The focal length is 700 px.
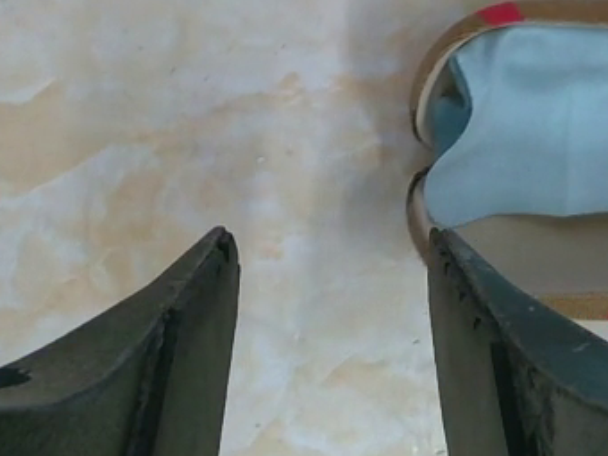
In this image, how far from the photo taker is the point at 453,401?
11.9 centimetres

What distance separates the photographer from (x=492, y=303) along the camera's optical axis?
100mm

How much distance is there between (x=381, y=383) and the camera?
0.232 meters

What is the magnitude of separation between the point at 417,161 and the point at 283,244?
2.00 inches

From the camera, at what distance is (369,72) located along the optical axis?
22.1 cm

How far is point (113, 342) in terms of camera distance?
89 mm

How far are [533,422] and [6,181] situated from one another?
179mm

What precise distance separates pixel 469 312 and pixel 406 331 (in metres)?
0.130

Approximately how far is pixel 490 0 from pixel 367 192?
7.6cm

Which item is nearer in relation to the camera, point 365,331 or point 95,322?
point 95,322

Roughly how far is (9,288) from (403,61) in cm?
13.9

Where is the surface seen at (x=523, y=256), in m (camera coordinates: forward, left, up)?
(0.204, -0.064, -0.008)

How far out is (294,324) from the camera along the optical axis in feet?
0.740

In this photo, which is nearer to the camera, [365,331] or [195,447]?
[195,447]

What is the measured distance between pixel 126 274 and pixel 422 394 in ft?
0.338

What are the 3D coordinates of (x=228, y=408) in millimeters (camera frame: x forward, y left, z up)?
(225, 23, -56)

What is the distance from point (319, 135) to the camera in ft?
0.723

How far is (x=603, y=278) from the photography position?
18.9cm

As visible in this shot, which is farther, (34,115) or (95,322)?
(34,115)

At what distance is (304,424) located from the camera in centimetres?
22.9

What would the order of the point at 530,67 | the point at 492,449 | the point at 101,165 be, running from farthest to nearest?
the point at 101,165 → the point at 530,67 → the point at 492,449

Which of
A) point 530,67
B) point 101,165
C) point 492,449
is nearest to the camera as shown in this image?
point 492,449

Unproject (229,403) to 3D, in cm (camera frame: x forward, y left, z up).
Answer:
(22.5, 2.3, -5.4)
